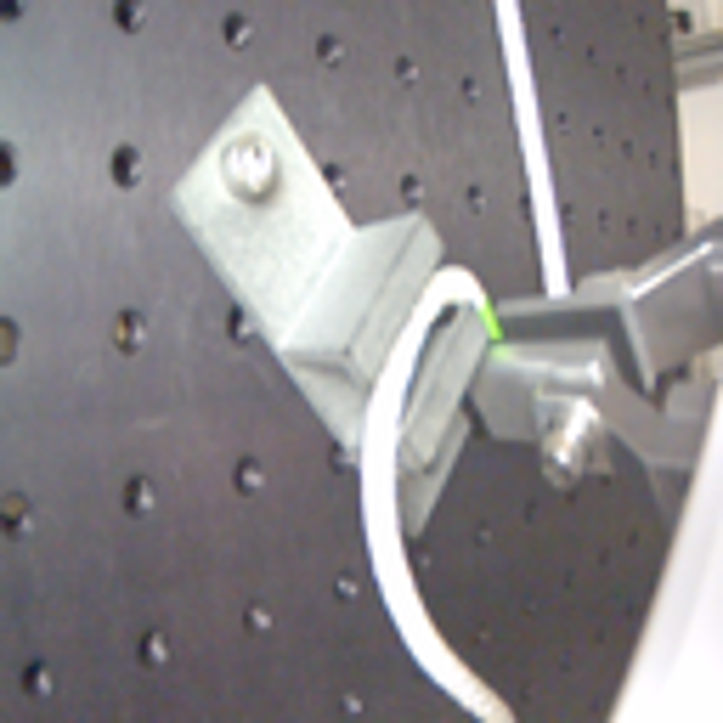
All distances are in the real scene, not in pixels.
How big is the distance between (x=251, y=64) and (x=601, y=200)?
144 millimetres

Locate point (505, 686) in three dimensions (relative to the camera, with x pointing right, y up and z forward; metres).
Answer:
(0.045, -0.079, 0.180)

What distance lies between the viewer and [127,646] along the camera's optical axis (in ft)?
0.35

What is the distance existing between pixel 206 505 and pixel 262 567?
0.057ft

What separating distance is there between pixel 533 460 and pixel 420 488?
0.05 meters

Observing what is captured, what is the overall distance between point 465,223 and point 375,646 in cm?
9.0

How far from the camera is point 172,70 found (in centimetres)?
11.2

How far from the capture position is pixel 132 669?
0.357 ft

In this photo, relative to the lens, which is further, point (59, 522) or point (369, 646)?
point (369, 646)

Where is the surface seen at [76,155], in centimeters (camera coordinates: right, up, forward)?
(-5.5, 3.0, 10.1)

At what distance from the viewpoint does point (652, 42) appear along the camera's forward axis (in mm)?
245

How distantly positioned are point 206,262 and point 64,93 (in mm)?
39

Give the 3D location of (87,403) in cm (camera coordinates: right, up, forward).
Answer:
(-5.3, -0.5, 10.4)

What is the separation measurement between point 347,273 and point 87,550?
0.07 meters

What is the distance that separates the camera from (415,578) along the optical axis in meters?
0.15

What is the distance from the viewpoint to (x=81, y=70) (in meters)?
0.10

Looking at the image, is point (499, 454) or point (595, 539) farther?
point (595, 539)

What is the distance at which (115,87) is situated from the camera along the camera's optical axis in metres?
0.11

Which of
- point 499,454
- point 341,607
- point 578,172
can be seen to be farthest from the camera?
point 578,172

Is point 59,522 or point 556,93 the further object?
point 556,93

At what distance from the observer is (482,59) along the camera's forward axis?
0.553ft

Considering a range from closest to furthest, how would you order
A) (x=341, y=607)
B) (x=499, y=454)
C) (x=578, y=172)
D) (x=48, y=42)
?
(x=48, y=42) → (x=341, y=607) → (x=499, y=454) → (x=578, y=172)

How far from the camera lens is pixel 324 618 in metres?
0.14
